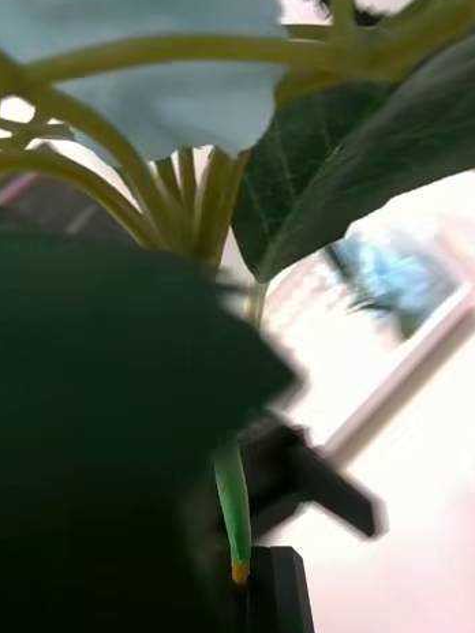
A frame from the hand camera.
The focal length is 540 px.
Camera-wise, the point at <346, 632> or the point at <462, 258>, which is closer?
the point at <346, 632>
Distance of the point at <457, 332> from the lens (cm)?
approximately 63.8 cm
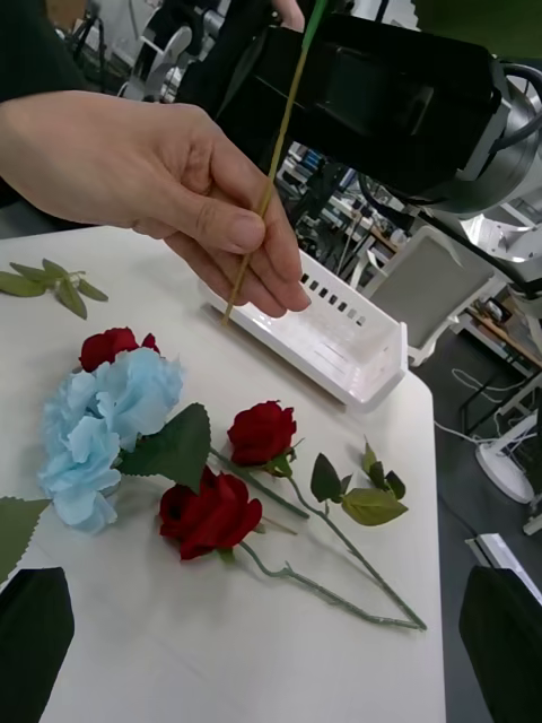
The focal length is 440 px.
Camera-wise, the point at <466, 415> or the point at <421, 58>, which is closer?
the point at <421, 58>
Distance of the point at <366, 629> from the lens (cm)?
approximately 44.3 cm
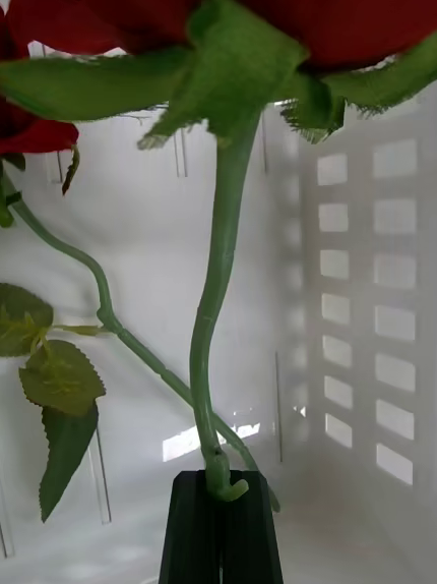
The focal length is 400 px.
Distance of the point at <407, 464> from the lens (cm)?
approximately 20.2 cm
